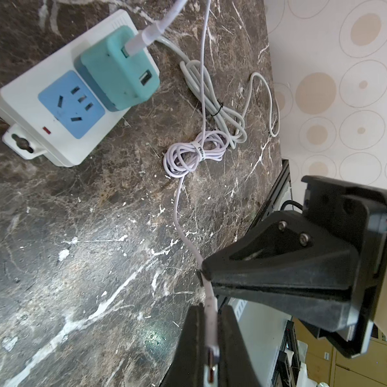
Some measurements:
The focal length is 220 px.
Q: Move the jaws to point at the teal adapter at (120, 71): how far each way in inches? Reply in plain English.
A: In the wrist camera view, aligning the jaws with the teal adapter at (120, 71) takes a move of 2.3 inches left and 3.6 inches up.
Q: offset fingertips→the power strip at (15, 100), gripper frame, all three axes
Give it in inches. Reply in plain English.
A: Seen from the gripper's frame, the fingertips reach the power strip at (15, 100) by moving 4.6 inches left, 3.0 inches up and 3.1 inches forward.
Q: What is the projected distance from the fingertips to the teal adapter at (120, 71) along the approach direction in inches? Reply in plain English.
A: Along where the gripper points, the separation between its tips and the teal adapter at (120, 71) is 3.8 inches.
